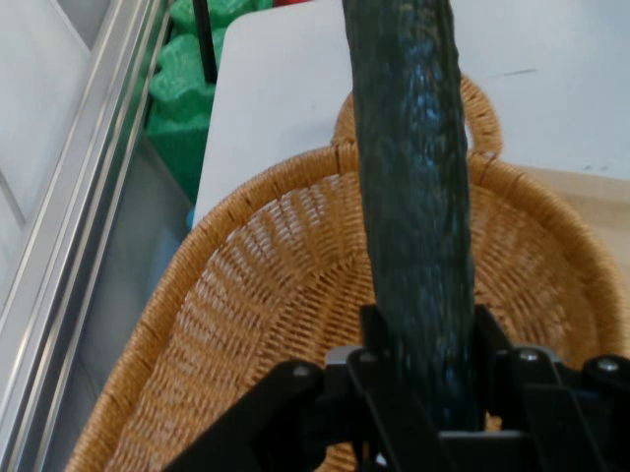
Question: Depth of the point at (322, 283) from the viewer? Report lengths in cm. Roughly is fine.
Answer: 44

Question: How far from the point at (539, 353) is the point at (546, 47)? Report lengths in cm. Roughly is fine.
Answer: 45

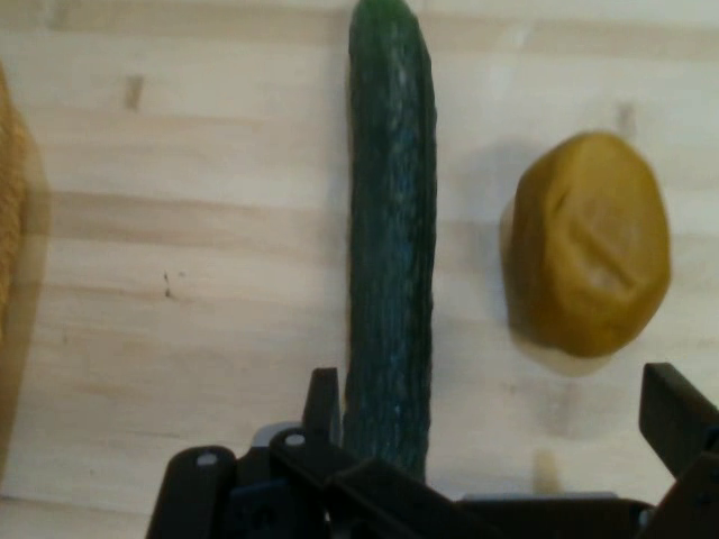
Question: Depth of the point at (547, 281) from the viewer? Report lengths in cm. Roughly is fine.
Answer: 26

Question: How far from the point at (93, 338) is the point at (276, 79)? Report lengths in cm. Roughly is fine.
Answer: 15

